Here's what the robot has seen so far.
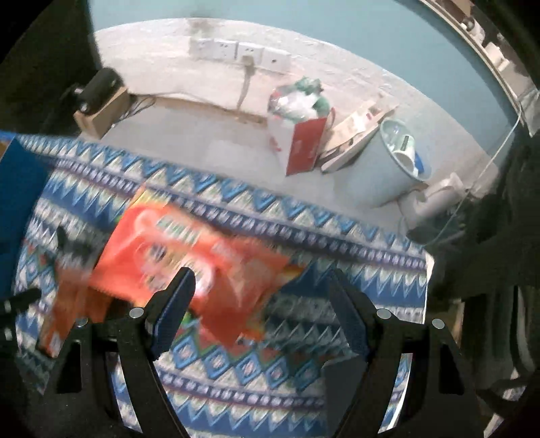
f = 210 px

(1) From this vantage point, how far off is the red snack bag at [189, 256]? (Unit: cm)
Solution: 14.7 centimetres
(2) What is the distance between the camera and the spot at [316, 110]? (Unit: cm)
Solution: 53.0 centimetres
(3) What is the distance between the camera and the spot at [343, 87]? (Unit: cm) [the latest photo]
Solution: 54.3 centimetres
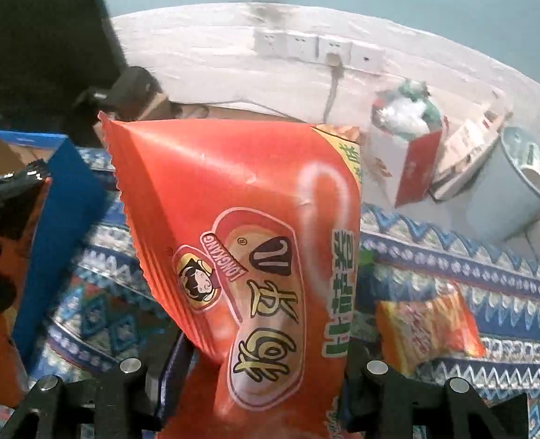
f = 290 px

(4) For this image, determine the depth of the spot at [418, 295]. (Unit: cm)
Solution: 25.6 centimetres
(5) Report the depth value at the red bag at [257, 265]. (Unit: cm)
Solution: 8.3 centimetres
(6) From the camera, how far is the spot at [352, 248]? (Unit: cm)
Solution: 8.3 centimetres
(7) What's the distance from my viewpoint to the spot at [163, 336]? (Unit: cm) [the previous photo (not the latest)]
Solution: 6.7 centimetres
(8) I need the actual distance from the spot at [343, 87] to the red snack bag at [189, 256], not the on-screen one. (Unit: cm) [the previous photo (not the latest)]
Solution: 68.0 centimetres
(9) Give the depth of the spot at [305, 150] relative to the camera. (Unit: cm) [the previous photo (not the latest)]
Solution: 59.7 centimetres
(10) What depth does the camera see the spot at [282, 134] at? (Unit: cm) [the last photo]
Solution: 8.8 centimetres
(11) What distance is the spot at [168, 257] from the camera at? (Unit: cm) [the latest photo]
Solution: 8.6 centimetres
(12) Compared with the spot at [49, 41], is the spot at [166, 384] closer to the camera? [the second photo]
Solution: yes
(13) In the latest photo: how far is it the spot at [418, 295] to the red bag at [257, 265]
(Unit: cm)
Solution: 24.0 centimetres
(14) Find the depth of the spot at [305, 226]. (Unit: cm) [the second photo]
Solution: 8.2 centimetres
